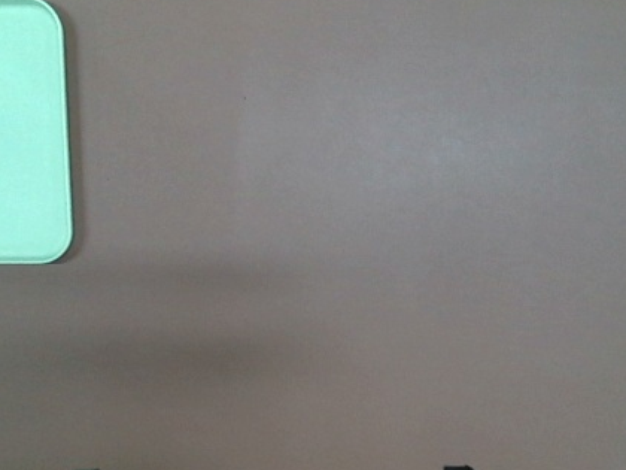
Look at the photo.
pixel x=599, y=155 depth estimate:
58.6 centimetres
pixel x=148, y=194 range from camera:
59.6 centimetres
true distance pixel x=395, y=260 to pixel x=222, y=324:
19.3 centimetres
